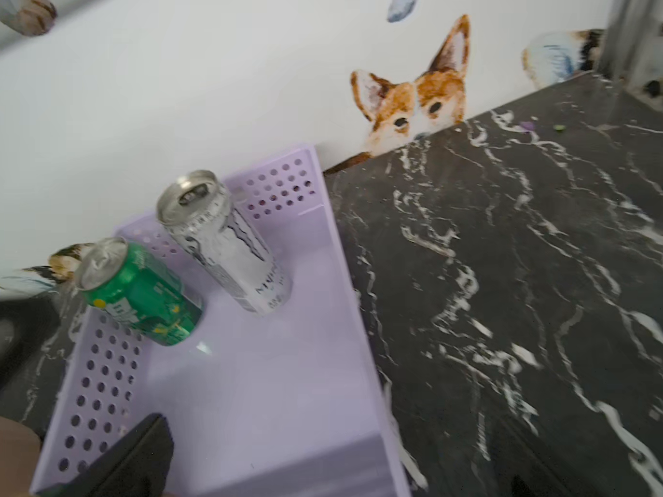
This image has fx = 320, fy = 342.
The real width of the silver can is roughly 50 mm.
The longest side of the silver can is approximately 147 mm.
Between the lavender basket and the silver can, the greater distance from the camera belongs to the lavender basket.
